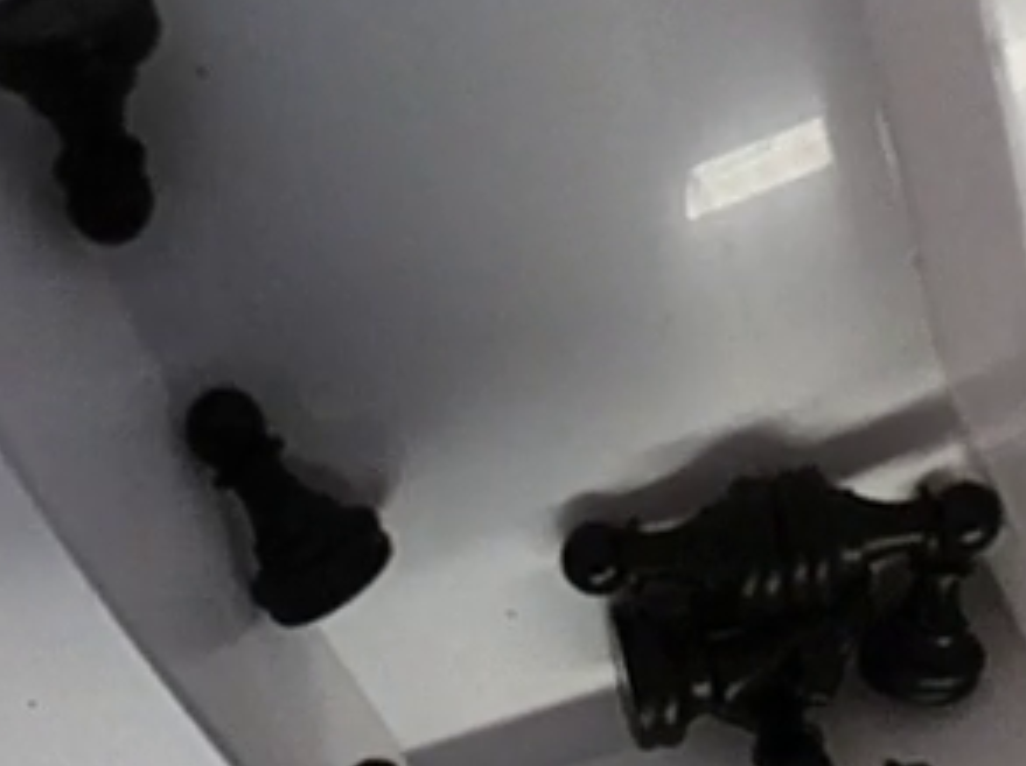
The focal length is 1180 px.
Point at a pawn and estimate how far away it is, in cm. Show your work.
Location: (288, 512)
Edges: (184, 425), (355, 596)
Apparent span = sqrt((355 - 184)^2 + (596 - 425)^2) = 242 px
Physical span: about 2.5 cm
Distance from the camera = focal length * physical span / apparent span = 1180 * 2.5 / 242 = 12.2 cm
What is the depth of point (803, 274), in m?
0.120
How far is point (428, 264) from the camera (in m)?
0.113
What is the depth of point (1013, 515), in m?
0.119
